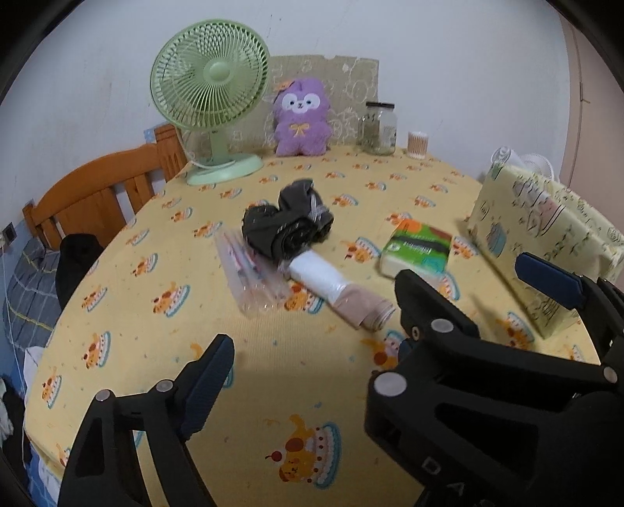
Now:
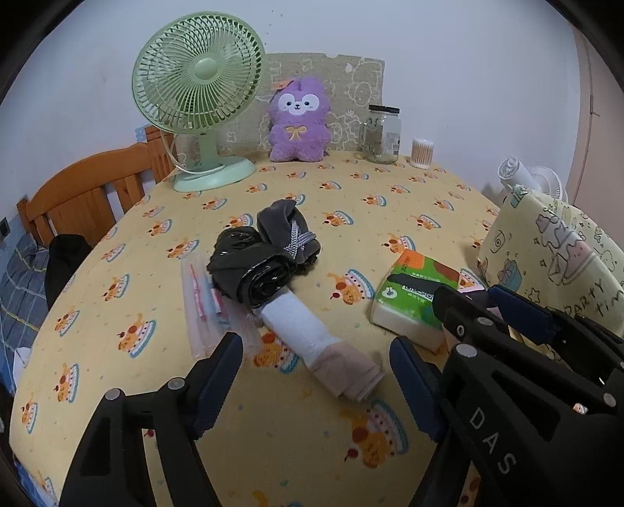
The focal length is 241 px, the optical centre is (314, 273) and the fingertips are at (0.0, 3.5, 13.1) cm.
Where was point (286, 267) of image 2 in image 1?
[310, 226]
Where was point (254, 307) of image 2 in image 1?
[285, 259]
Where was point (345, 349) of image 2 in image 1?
[361, 288]
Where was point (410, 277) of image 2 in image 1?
[410, 238]
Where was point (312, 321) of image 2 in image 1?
[332, 270]
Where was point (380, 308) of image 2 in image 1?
[386, 259]
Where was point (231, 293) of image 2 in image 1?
[265, 249]
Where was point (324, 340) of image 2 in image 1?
[343, 282]
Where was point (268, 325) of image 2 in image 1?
[295, 277]
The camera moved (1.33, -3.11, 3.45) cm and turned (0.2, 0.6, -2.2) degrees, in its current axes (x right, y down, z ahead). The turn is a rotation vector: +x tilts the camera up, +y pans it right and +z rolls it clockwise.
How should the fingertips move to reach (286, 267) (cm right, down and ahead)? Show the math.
Match in image 1: (310, 226)
Lens distortion: small
With the camera's turn undone = (310, 226) rotated by (-0.2, -0.6, 2.2) degrees = (309, 227)
Parallax in y = 227 - 267 = -40 px
Pixels from centre = 227 - 273 = -46 px
Depth = (focal length * move down - pixels from centre * move ahead) / parallax = (241 * (-3.11) - (-46) * 3.45) / (-40) = (-749.51 - (-158.7)) / (-40) = -590.81 / (-40) = 14.8 cm
Right of the camera = (x - centre x) * depth / focal length = (286 - 314) * 14.8 / 241 = -1.7 cm
Down from the camera = (y - centre y) * depth / focal length = (267 - 273) * 14.8 / 241 = -0.4 cm
From the fingertips = (right, down, depth) - fingertips = (-1.7, -0.4, 14.8) - (0.0, 3.5, 13.1) = (-1.7, -3.9, 1.7) cm
Would the fingertips close on that exact spot? no
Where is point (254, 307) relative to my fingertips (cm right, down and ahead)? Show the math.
Match in image 1: (285, 259)
Lens distortion: small
With the camera's turn undone = (285, 259) rotated by (-0.2, -0.6, 2.2) degrees = (283, 259)
Parallax in y = 259 - 307 = -48 px
Pixels from centre = 259 - 273 = -14 px
Depth = (focal length * move down - pixels from centre * move ahead) / parallax = (241 * (-3.11) - (-14) * 3.45) / (-48) = (-749.51 - (-48.3)) / (-48) = -701.21 / (-48) = 14.6 cm
Right of the camera = (x - centre x) * depth / focal length = (254 - 314) * 14.6 / 241 = -3.6 cm
Down from the camera = (y - centre y) * depth / focal length = (307 - 273) * 14.6 / 241 = 2.1 cm
From the fingertips = (right, down, depth) - fingertips = (-3.6, 2.1, 14.6) - (0.0, 3.5, 13.1) = (-3.6, -1.4, 1.5) cm
Would the fingertips close on that exact spot? no
